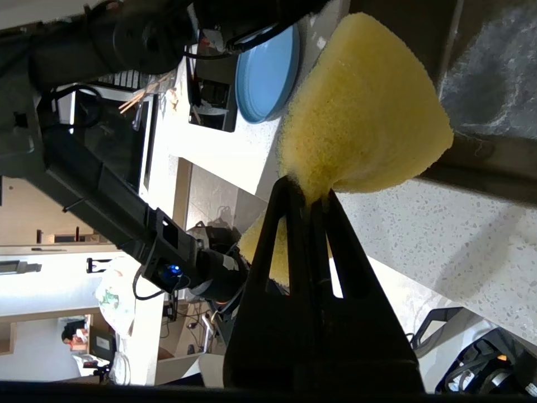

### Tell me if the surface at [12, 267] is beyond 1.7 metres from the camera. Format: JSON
{"answer": true}

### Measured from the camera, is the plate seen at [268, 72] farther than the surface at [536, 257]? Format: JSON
{"answer": true}

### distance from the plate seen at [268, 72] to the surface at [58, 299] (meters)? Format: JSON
{"answer_m": 3.42}

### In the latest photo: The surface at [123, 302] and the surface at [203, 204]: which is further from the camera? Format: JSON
{"answer": "surface at [203, 204]"}

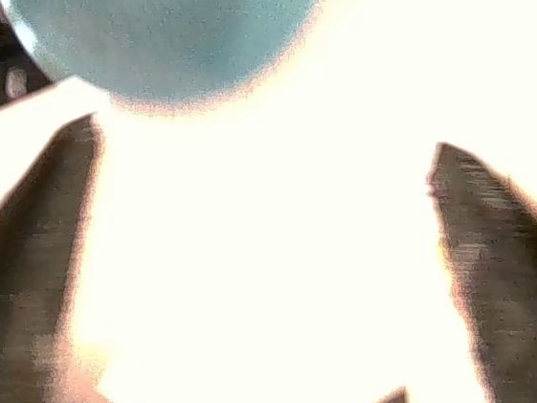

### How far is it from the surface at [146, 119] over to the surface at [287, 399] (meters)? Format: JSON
{"answer_m": 0.21}

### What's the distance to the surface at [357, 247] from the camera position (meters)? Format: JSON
{"answer_m": 0.38}

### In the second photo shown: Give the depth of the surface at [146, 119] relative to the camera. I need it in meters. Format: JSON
{"answer_m": 0.28}

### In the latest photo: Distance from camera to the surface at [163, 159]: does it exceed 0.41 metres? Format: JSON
{"answer": false}

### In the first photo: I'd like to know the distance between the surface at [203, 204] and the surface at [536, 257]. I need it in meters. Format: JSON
{"answer_m": 3.15}

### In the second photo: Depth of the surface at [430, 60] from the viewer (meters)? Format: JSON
{"answer_m": 0.35}

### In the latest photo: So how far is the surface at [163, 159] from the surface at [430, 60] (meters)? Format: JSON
{"answer_m": 0.16}

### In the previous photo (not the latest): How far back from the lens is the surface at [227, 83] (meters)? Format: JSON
{"answer_m": 0.87}

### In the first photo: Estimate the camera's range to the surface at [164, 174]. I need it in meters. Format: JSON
{"answer_m": 1.31}

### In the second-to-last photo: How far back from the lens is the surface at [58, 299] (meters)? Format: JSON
{"answer_m": 3.26}

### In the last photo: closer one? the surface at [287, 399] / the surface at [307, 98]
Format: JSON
{"answer": "surface at [307, 98]"}

